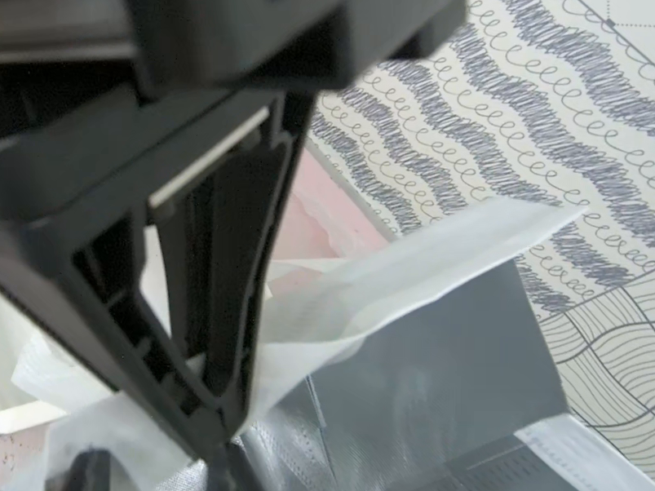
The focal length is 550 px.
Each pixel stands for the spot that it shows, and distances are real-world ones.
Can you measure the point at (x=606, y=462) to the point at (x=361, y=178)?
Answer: 455 millimeters
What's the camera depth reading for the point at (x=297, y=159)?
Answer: 104 millimeters
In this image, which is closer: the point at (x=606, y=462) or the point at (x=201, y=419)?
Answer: The point at (x=201, y=419)
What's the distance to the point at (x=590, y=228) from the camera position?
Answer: 592 millimeters
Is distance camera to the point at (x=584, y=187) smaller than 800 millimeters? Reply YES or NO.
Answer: YES
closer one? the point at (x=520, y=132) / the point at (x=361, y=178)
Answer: The point at (x=520, y=132)
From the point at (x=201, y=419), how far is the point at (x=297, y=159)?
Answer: 50 millimeters
